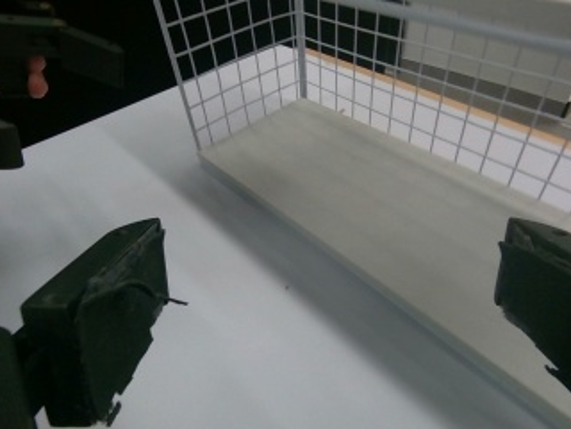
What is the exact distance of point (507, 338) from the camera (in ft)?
0.757

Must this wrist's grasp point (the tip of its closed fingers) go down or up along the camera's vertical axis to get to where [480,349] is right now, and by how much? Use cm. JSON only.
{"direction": "down", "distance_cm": 7.4}

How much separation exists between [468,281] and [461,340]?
46mm

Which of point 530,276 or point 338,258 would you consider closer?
point 530,276

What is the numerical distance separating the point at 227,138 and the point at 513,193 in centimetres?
28.2

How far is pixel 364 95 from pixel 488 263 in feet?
0.947

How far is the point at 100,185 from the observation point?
1.352 ft

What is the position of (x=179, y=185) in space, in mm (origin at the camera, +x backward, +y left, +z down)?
(-398, 108, -30)

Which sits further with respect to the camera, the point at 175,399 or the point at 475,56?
the point at 475,56

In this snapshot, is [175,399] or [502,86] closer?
[175,399]

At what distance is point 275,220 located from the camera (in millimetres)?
346

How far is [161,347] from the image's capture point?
0.885ft

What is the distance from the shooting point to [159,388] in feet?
0.817

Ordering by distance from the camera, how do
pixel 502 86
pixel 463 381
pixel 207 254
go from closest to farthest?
pixel 463 381 → pixel 207 254 → pixel 502 86

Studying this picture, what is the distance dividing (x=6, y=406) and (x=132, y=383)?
23.3 cm

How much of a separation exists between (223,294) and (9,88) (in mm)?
195

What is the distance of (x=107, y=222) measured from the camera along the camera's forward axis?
36.8cm

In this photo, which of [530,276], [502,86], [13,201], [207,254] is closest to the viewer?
[530,276]

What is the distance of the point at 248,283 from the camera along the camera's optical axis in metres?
0.301

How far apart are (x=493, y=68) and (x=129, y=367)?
6.148ft

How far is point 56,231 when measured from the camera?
36.7cm

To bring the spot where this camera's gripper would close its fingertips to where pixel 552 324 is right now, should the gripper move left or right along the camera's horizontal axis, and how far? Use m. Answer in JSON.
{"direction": "right", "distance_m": 0.041}

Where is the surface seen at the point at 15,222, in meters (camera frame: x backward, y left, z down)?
(-0.381, 0.261, 0.008)

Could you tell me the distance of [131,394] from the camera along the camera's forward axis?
0.816 feet

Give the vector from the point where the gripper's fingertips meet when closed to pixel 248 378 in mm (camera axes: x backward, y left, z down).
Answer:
(-136, 35, 98)

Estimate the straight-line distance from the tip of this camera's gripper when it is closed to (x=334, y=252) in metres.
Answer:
0.187

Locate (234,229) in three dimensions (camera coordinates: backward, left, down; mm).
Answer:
(-344, 44, 13)
